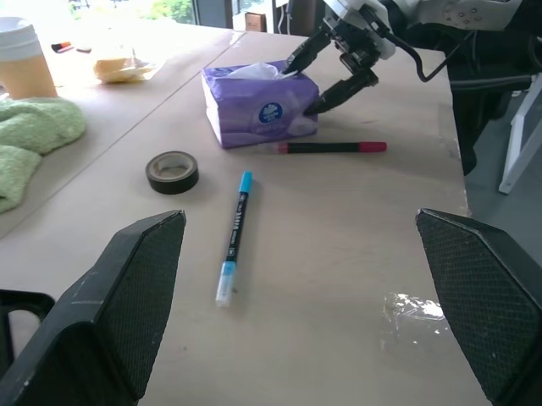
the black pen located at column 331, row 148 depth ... 15 inches
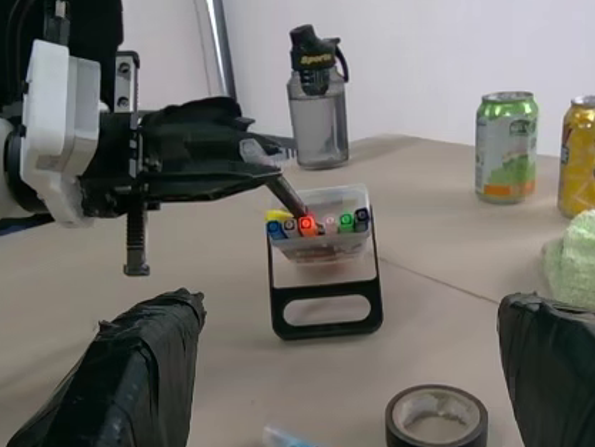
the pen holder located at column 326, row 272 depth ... 16 inches
